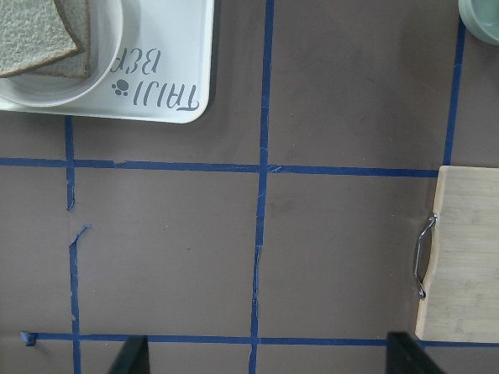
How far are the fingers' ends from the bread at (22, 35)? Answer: It measures 43.9 cm.
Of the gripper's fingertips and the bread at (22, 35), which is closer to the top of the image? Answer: The bread at (22, 35) is closer to the top edge than the gripper's fingertips.
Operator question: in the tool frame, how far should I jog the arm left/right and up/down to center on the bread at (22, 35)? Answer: The gripper should go 24.9 cm to the left and 21.0 cm up.
